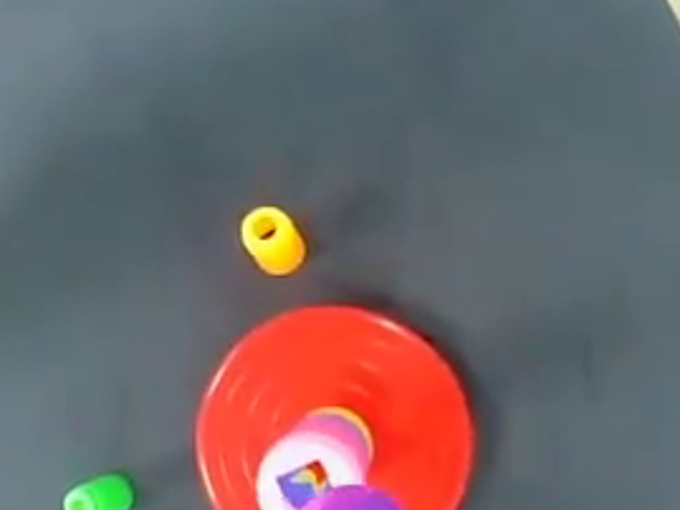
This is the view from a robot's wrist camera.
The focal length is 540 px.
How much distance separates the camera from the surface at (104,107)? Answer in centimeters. 39.4cm.
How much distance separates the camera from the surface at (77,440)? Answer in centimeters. 32.9cm.
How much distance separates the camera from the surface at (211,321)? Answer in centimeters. 34.4cm.
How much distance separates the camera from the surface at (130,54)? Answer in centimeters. 40.6cm.
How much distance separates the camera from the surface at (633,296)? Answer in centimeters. 33.0cm.
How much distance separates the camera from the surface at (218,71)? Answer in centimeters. 39.3cm.
